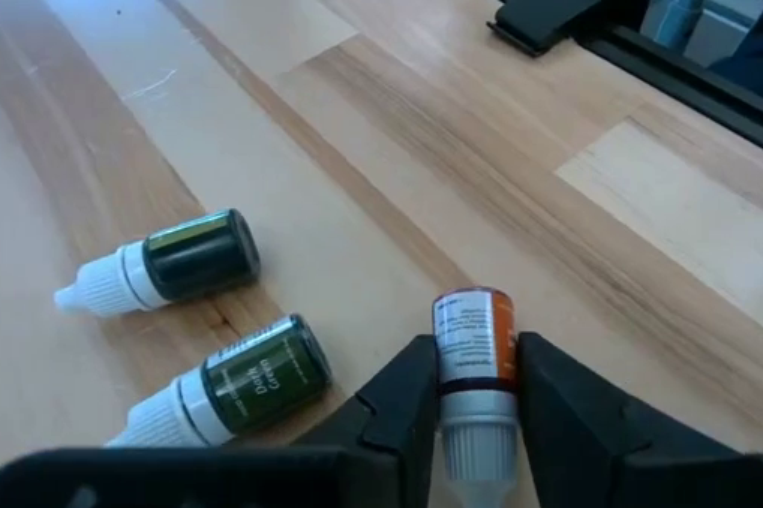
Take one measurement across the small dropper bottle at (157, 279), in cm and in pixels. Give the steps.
Physical size ≈ 1.6 cm
Endpoints: (145, 240), (164, 303)
Apparent size = √((164 - 145)² + (303 - 240)²) = 66 px
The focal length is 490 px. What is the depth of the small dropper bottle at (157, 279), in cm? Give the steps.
Depth = focal length × physical size / apparent size = 490 × 1.6 / 66 = 11.9 cm
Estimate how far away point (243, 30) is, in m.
0.194
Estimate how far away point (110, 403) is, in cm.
11.6
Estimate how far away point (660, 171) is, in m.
0.145
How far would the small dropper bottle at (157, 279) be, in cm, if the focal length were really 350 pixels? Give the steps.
Depth = focal length × physical size / apparent size = 350 × 1.6 / 66 = 8.5 cm
